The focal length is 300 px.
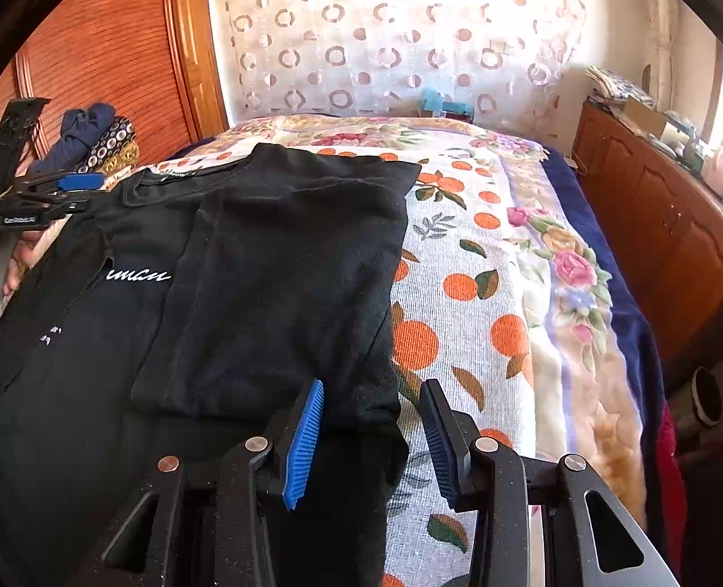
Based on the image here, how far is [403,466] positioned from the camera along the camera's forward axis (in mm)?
107

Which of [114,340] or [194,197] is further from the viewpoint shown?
[194,197]

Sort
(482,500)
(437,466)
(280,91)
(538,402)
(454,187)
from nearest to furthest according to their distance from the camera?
(482,500) → (437,466) → (454,187) → (538,402) → (280,91)

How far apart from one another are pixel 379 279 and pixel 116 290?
204 millimetres

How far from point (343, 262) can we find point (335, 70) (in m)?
2.017

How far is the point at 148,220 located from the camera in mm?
239

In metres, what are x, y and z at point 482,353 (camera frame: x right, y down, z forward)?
(0.059, 0.029, 0.140)

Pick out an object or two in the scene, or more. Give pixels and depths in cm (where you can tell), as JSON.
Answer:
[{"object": "bed", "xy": [561, 320], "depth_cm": 46.4}, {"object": "patterned curtain", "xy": [398, 49], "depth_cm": 140.9}, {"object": "wardrobe door", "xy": [112, 63]}]

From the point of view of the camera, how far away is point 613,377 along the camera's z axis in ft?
1.229

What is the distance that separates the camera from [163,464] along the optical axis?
6.1 cm

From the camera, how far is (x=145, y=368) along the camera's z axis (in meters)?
0.136

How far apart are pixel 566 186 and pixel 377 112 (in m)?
1.385

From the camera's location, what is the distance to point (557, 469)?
0.062 metres

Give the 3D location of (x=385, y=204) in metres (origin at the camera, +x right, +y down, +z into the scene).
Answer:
(0.016, -0.059, 0.197)

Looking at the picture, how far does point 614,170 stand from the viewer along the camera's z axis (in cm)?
103.3

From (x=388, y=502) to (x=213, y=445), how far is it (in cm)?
7.9

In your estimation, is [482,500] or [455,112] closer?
[482,500]

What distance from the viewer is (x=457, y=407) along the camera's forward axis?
12.3 centimetres
